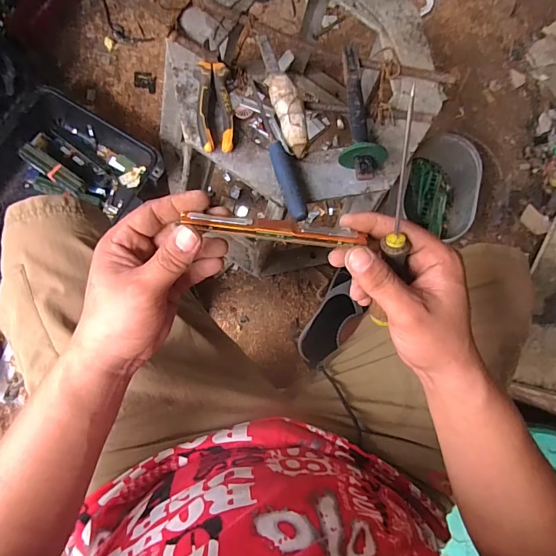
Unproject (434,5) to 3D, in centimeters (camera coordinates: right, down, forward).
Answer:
(42.5, -73.9, 104.8)

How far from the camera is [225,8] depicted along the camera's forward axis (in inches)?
22.09

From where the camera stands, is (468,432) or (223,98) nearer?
(468,432)

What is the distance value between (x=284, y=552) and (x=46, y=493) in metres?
0.164

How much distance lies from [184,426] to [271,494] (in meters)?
0.133

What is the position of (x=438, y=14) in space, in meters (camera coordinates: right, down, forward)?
(0.434, -0.712, 1.046)

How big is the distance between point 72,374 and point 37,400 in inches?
1.21

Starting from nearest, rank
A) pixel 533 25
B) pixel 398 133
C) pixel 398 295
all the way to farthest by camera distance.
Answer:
pixel 398 295 < pixel 398 133 < pixel 533 25

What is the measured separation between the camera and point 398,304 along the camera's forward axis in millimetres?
245

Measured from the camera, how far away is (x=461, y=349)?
0.259 m

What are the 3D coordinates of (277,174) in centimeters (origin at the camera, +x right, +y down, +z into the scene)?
(0.0, -13.9, 52.4)

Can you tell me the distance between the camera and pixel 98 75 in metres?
0.883

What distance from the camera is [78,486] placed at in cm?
28.2

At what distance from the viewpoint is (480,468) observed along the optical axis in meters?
0.283

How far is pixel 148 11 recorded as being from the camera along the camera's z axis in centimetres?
91.8

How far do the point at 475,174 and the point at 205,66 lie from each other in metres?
0.607

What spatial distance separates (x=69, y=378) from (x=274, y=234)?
6.53 inches

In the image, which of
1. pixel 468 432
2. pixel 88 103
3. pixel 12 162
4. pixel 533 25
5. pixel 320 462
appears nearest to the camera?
pixel 468 432

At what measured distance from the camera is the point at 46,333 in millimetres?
361

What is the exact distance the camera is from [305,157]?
1.814 feet

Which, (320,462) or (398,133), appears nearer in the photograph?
(320,462)

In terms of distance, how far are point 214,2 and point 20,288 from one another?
468mm

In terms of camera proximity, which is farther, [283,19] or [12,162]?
[283,19]
